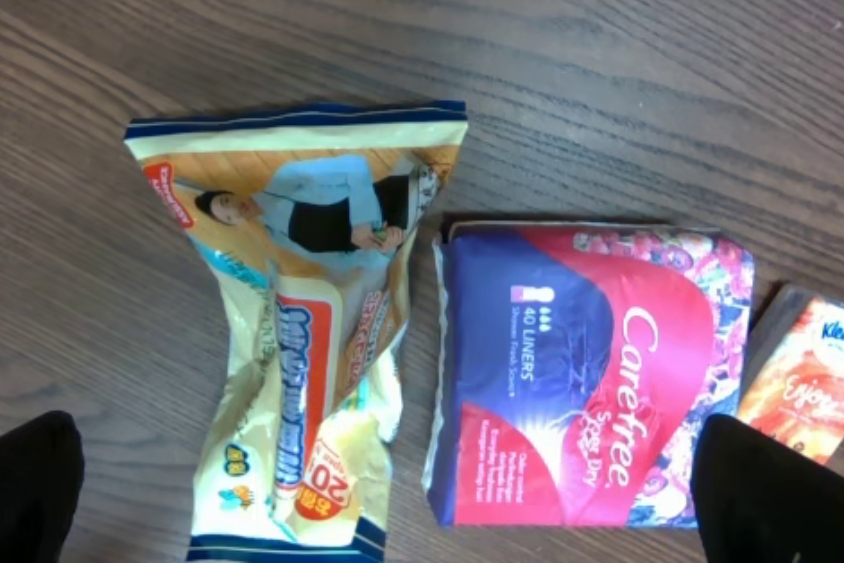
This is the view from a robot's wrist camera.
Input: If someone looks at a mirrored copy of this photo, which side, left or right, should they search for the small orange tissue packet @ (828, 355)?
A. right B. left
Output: B
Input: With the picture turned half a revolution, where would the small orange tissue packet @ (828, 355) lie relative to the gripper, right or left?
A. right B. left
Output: B
